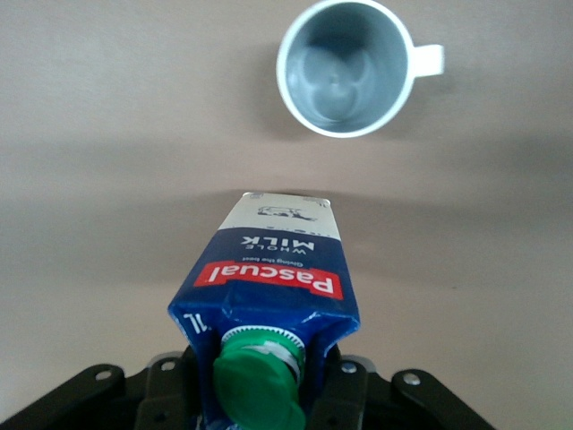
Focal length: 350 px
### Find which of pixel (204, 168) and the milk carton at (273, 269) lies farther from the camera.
pixel (204, 168)

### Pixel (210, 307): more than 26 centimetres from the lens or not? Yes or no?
no

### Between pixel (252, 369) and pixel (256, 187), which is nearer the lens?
pixel (252, 369)

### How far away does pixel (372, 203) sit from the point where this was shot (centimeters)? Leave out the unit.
33.7

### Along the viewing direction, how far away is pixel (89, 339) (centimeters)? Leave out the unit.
40.8

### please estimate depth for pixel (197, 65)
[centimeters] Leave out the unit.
30.6

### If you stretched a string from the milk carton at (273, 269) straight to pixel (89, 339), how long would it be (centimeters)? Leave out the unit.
37.5

